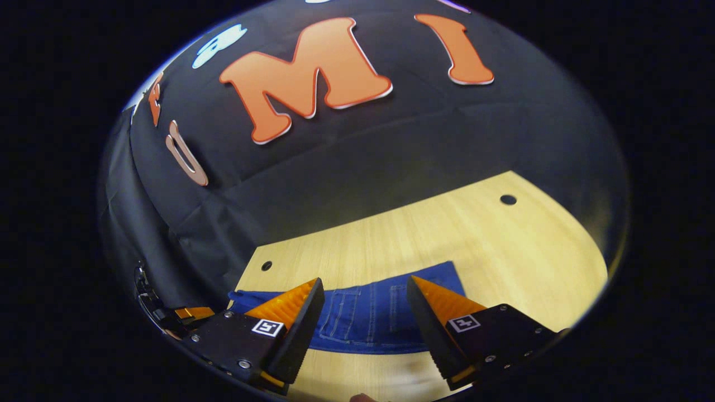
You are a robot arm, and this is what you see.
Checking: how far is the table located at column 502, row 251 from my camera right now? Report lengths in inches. Along the camera's viewing axis, the table located at column 502, row 251 is 10.6 in out.
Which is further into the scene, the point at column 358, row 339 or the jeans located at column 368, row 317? For the point at column 358, row 339 versus the jeans located at column 368, row 317, the deeper object is the jeans located at column 368, row 317.
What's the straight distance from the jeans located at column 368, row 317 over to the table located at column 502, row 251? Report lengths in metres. The segment joining the jeans located at column 368, row 317 and the table located at column 502, row 251 has a length of 0.302 m.
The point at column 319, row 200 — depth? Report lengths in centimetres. From the lens, the point at column 319, row 200 is about 50.7 cm away.
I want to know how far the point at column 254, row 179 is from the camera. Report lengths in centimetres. The z-distance from the camera to the point at column 254, row 179 is 46.2 cm.
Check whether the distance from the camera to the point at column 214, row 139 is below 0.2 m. No
